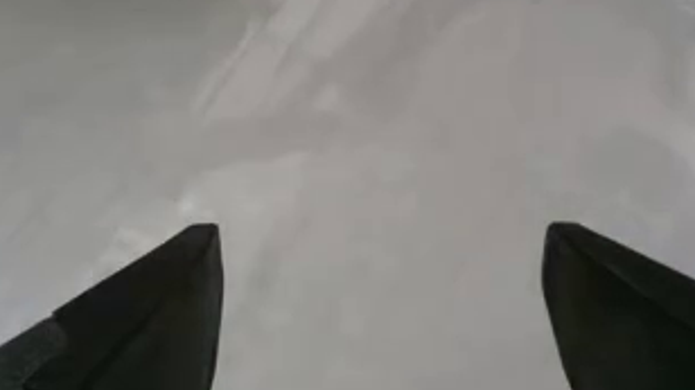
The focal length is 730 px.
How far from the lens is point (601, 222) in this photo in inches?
9.88

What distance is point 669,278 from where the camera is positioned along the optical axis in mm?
88

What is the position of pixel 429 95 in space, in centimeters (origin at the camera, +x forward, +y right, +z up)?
(26.0, 2.9, 3.6)

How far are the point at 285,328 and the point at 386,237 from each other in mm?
45

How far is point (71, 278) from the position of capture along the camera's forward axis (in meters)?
0.17

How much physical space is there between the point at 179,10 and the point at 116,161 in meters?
0.07

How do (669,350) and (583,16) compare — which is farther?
(583,16)

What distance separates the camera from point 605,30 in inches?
12.91

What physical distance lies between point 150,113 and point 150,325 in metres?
0.15

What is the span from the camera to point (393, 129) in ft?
0.80

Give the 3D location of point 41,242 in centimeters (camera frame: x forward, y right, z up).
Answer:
(17.7, -7.5, -1.1)

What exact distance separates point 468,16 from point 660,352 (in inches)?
9.33

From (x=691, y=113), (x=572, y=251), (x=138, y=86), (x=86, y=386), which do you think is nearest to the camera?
(x=86, y=386)

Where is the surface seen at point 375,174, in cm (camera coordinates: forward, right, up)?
(22.9, 0.9, 0.7)

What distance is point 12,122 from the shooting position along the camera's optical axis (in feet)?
0.64

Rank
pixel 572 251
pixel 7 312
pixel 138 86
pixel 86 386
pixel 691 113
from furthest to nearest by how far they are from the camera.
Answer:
pixel 691 113
pixel 138 86
pixel 7 312
pixel 572 251
pixel 86 386

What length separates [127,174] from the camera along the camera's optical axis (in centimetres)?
19.7

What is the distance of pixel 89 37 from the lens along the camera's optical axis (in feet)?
0.72

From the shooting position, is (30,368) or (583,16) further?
(583,16)

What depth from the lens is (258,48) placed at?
244 millimetres

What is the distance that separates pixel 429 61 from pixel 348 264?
100 millimetres

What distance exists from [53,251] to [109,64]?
0.07m

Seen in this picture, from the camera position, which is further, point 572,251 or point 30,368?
point 572,251
